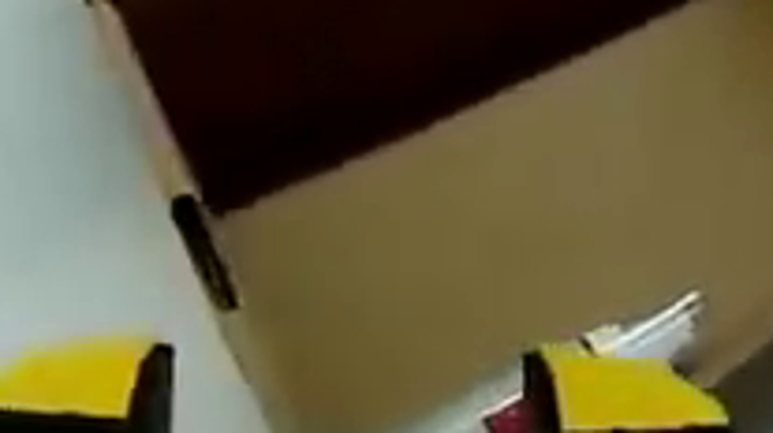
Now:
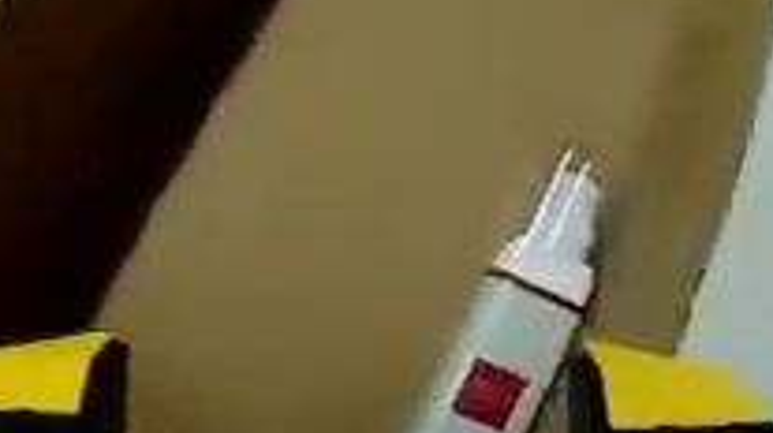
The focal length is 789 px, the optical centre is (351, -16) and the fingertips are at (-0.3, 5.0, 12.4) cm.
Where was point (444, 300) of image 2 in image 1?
[515, 354]
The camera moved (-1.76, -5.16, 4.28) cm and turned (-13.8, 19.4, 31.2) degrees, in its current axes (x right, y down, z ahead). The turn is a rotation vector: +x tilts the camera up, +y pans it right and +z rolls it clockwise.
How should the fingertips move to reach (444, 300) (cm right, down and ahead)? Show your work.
In image 1: (515, 354)
Lens distortion: large, but it has little effect on this depth
With the camera's turn undone = (515, 354) rotated by (13.8, -19.4, -31.2) degrees = (357, 85)
Parallax in y = 85 - 300 = -215 px
Pixels from centre = 85 - (-16) = 101 px
Depth = (focal length * move down - pixels from centre * move ahead) / parallax = (789 * (-5.16) - 101 * 4.28) / (-215) = (-4071.24 - 432.28) / (-215) = -4503.52 / (-215) = 20.9 cm
Right of the camera ~ 2.6 cm
Down from the camera ~ 8.9 cm
From the fingertips = (right, down, depth) - fingertips = (2.6, 8.9, 20.9) - (-0.3, 5.0, 12.4) = (2.9, 3.9, 8.5) cm
Would the fingertips close on that exact spot? no
